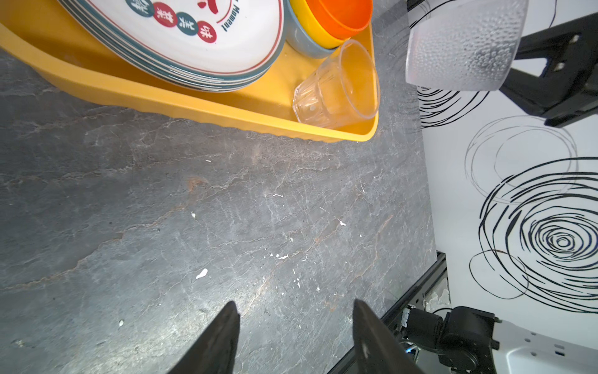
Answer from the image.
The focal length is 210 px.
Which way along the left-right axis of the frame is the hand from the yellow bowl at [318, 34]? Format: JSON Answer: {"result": "left"}
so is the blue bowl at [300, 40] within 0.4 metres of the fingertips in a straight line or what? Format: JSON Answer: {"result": true}
